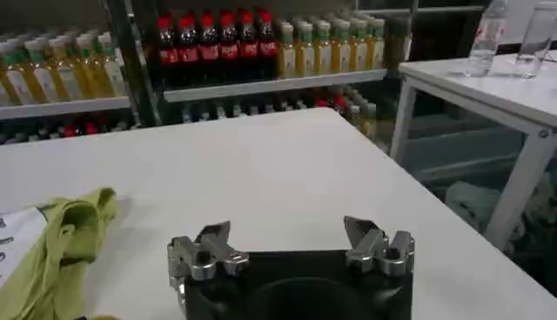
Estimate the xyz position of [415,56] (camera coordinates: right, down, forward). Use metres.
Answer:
(0.958, -0.786, 2.056)

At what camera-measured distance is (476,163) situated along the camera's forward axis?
4.367ft

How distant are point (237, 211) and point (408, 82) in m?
0.90

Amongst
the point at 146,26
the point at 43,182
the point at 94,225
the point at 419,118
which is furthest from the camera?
the point at 419,118

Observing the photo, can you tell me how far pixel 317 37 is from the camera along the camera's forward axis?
3.566 feet

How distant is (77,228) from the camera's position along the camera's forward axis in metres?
0.30

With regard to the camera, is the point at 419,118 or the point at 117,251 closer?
the point at 117,251

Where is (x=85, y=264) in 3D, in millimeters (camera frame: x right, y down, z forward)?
(-201, 102, 293)

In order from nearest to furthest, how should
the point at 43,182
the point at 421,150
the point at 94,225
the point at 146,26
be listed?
the point at 94,225
the point at 43,182
the point at 146,26
the point at 421,150

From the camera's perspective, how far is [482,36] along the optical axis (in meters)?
0.81

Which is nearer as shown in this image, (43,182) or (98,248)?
(98,248)

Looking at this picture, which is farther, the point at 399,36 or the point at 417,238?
the point at 399,36

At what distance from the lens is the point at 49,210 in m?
0.30

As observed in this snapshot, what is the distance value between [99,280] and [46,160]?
1.105ft

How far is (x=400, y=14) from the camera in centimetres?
106.1

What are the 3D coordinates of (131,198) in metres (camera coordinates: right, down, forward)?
(-0.205, 0.045, 0.392)

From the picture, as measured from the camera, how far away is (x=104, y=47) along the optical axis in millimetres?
947

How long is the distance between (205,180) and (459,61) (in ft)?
3.54

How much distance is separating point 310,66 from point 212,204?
88.4 cm

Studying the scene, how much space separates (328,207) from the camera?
1.191 ft

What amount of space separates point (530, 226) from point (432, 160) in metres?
0.91

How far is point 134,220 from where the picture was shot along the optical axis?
0.35 metres

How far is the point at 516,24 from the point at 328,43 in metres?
1.62
